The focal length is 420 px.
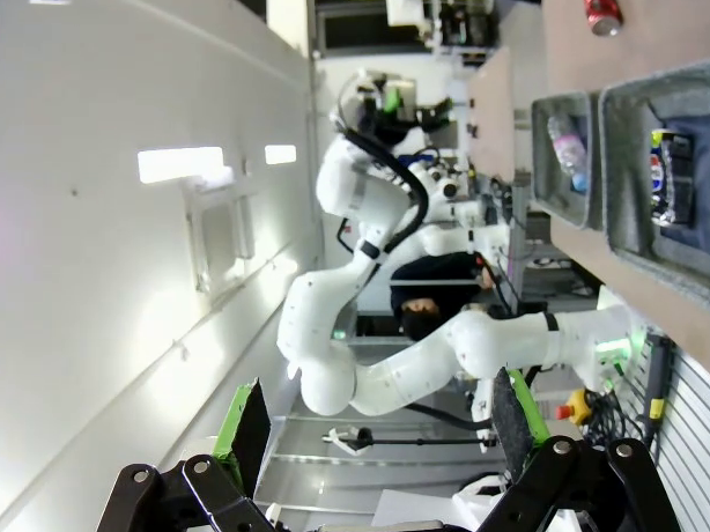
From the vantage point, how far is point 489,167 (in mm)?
2041

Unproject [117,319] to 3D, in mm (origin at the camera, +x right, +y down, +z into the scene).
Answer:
(-1219, 271, 1931)

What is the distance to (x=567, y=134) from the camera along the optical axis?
0.704 m

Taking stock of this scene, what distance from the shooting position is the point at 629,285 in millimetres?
559

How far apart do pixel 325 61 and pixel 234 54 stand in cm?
239.5

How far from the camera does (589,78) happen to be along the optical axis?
638mm

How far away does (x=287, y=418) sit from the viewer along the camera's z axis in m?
4.280

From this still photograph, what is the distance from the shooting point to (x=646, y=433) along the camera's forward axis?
2.023ft

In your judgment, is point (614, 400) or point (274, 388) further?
point (274, 388)

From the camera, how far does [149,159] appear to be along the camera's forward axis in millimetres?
2210

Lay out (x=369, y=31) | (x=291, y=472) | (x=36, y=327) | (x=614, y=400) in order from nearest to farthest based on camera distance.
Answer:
(x=614, y=400) → (x=36, y=327) → (x=291, y=472) → (x=369, y=31)

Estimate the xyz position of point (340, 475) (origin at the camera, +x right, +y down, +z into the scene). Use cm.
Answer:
(-14.2, 206.7, 383.5)

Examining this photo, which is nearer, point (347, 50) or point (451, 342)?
point (451, 342)

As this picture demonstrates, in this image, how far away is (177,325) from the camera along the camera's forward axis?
8.042 feet

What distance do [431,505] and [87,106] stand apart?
7.433 ft

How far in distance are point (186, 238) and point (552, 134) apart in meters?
2.359

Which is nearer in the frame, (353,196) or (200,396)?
(353,196)

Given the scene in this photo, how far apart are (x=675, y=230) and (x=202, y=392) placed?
281.8 centimetres

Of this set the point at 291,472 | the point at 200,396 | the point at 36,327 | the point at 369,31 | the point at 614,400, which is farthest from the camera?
the point at 369,31

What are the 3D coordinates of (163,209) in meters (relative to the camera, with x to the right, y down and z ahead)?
(-1.144, -0.339, 2.350)

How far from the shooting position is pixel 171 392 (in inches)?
91.97

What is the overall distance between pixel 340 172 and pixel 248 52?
132.42 inches

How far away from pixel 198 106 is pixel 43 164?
1466mm
